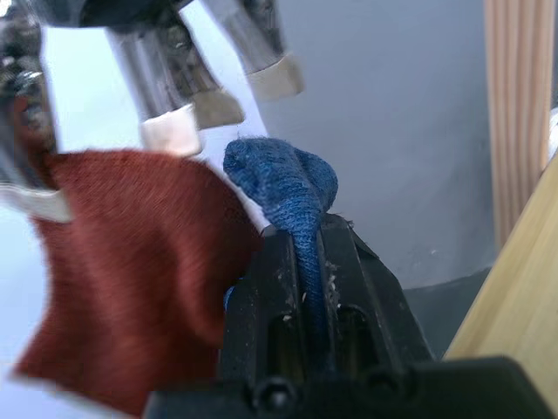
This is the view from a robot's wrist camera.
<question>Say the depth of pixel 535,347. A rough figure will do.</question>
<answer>20 cm.</answer>
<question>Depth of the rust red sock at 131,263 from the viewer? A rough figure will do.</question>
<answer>11 cm.</answer>
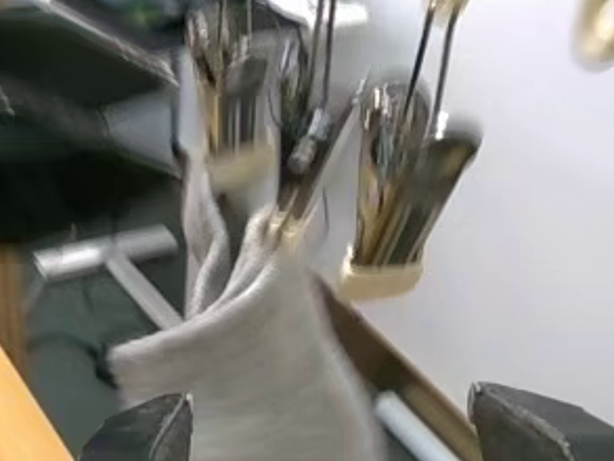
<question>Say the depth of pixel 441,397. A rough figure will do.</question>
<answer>132 cm.</answer>
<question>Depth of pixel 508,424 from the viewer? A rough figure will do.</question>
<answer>9 cm.</answer>
